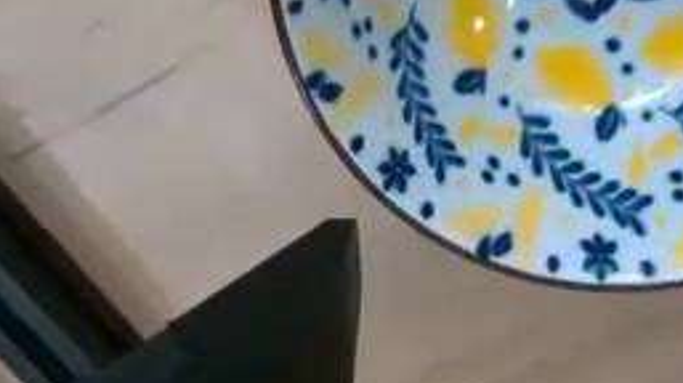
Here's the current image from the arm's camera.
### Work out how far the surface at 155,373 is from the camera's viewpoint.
The surface at 155,373 lies at roughly 0.070 meters from the camera.

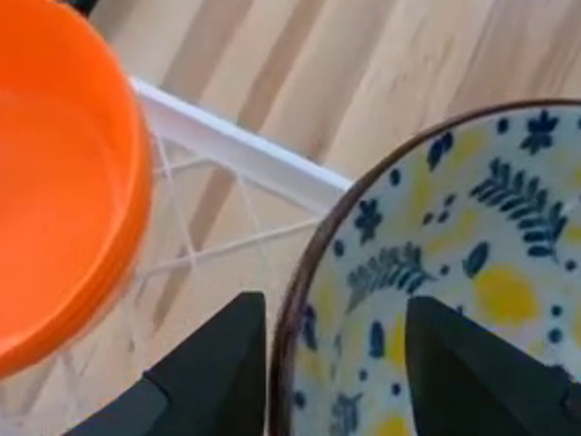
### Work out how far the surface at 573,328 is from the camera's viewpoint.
The surface at 573,328 lies at roughly 0.171 meters from the camera.

